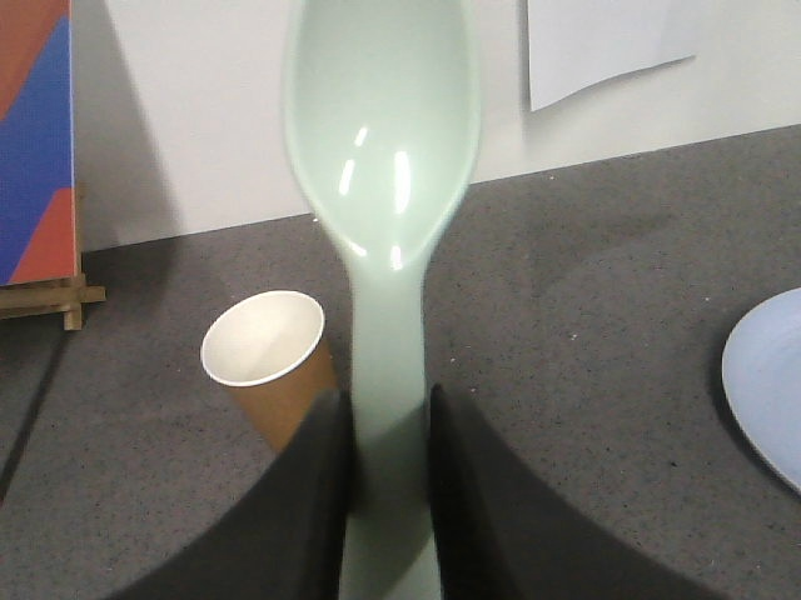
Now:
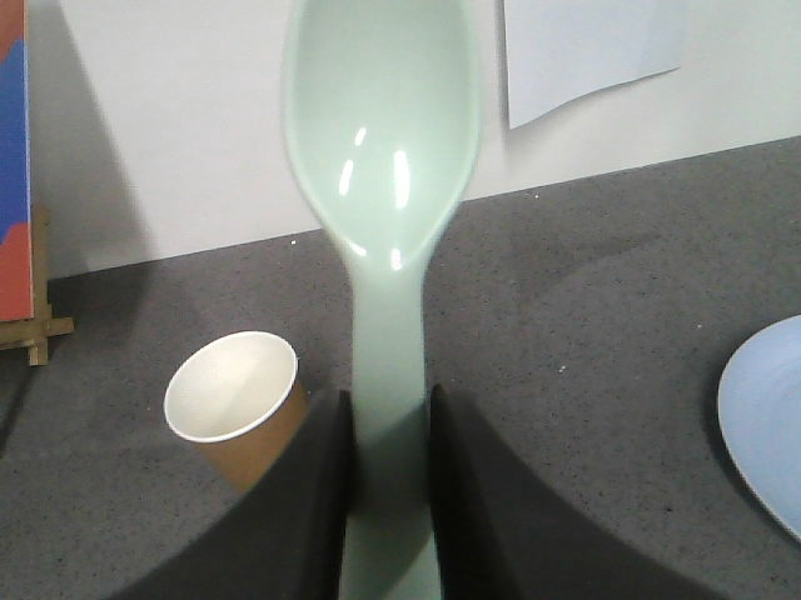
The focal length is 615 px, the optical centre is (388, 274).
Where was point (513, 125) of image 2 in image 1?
[534, 108]
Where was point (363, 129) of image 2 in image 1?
moved
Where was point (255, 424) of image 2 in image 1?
[286, 371]
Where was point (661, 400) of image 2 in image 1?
[668, 366]
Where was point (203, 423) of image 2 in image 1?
[237, 369]
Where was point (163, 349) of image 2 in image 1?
[191, 317]
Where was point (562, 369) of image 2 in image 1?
[573, 337]
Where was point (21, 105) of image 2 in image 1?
[66, 78]
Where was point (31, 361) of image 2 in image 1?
[67, 326]
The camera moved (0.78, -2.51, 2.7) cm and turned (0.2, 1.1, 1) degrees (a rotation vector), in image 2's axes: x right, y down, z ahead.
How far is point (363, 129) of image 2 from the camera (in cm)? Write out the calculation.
In image 1: it moved, so can't triangulate
Depth ≈ 12.9 cm
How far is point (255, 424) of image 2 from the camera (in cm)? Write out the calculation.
In image 1: (286, 371)
Lens distortion: small
With the camera's turn undone = (286, 371) rotated by (-0.2, -1.1, -1) degrees = (276, 375)
Parallax in y = 375 - 424 = -49 px
Pixels from centre = 375 - 274 = 101 px
Depth = (focal length * move down - pixels from centre * move ahead) / parallax = (615 * (-2.51) - 101 * 2.7) / (-49) = (-1543.65 - 272.7) / (-49) = -1816.35 / (-49) = 37.1 cm
